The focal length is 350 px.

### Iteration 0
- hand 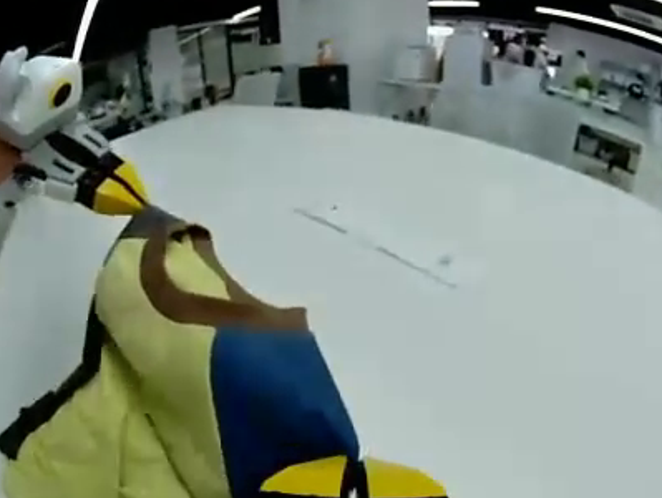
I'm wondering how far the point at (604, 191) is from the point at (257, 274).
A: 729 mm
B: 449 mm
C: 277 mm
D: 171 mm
A
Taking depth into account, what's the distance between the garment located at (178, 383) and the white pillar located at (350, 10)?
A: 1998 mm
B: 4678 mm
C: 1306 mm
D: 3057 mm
D
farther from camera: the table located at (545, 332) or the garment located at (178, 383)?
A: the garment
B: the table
B
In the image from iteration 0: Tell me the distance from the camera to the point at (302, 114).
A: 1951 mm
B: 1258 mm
B
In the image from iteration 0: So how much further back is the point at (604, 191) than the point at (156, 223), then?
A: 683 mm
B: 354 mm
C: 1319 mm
B

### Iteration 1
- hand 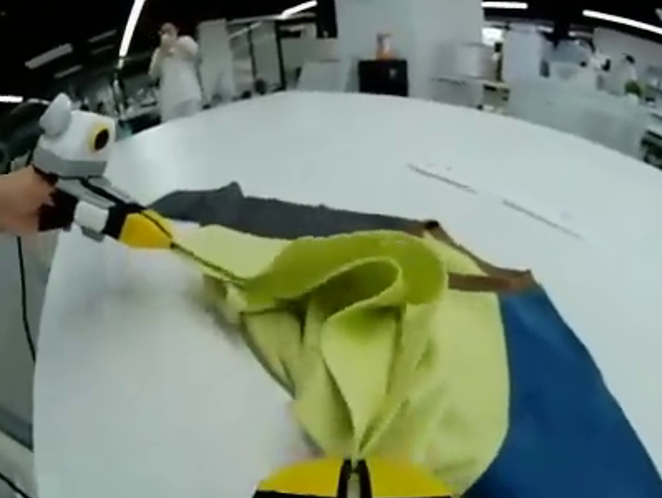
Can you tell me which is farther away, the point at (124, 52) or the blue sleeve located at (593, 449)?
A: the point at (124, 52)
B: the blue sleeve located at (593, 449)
A
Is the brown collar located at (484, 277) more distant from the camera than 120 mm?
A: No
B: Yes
B
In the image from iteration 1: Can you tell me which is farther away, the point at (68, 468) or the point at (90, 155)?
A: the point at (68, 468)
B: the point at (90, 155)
B

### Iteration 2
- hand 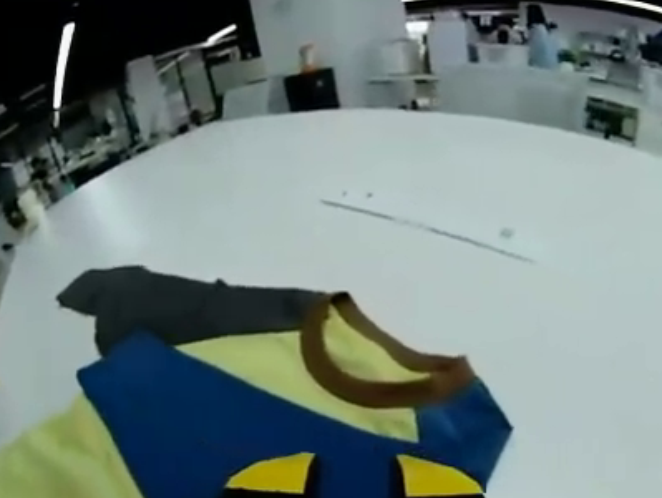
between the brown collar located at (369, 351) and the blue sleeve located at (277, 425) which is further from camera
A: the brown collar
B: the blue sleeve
A
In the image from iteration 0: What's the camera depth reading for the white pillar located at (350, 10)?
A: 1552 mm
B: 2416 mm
B
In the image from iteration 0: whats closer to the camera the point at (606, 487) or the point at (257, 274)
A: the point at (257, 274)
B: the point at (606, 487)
B
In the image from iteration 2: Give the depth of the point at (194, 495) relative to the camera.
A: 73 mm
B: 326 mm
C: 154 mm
C
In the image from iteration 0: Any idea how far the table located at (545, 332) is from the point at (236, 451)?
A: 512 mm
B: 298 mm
B
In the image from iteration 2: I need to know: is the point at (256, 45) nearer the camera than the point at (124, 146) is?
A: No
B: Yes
B
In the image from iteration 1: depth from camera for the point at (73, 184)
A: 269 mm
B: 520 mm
A
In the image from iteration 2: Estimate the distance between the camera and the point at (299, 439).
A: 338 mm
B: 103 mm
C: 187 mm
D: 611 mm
C
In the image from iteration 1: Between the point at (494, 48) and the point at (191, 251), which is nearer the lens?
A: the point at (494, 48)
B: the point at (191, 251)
B
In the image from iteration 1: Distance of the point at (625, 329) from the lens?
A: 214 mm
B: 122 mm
A
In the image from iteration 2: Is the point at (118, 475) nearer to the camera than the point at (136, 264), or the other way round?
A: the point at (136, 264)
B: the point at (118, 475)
B
